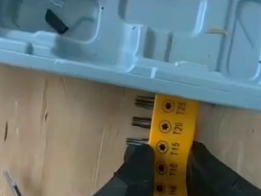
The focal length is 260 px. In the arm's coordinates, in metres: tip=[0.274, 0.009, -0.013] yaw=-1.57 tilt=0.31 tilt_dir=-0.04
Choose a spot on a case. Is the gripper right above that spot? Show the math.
Case: pixel (149, 24)
Going straight down, the gripper lands at: (167, 153)
Offset right in the image ~ -0.008 m
Offset up in the image ~ 0.051 m
Image right, in the arm's axes = (cos(yaw), sin(yaw)) = (cos(-1.57), sin(-1.57)) = (0.001, -1.000)
Image up, in the arm's axes = (-sin(yaw), cos(yaw)) = (1.000, 0.001)
Move = offset right * image right + offset up * image up = -0.008 * (0.001, -1.000) + 0.051 * (1.000, 0.001) = (0.051, 0.008) m
New position = tip + move = (0.274, 0.009) + (0.051, 0.008) = (0.325, 0.017) m
Length of the move = sqrt(0.051**2 + 0.008**2) = 0.052 m
Lined up (within 0.02 m)? 0.052 >= 0.02, so no
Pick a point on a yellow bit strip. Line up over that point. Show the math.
Yellow bit strip: pixel (170, 161)
Going straight down, the gripper lands at: (167, 153)
Offset right in the image ~ 0.000 m
Offset up in the image ~ 0.000 m
Image right, in the arm's axes = (cos(yaw), sin(yaw)) = (cos(-1.57), sin(-1.57)) = (0.001, -1.000)
Image up, in the arm's axes = (-sin(yaw), cos(yaw)) = (1.000, 0.001)
Move = offset right * image right + offset up * image up = 0.000 * (0.001, -1.000) + 0.000 * (1.000, 0.001) = (0.000, 0.000) m
New position = tip + move = (0.274, 0.009) + (0.000, 0.000) = (0.274, 0.009) m
Length of the move = sqrt(0.000**2 + 0.000**2) = 0.000 m
Lined up before the move (within 0.02 m)? 0.000 < 0.02, so yes
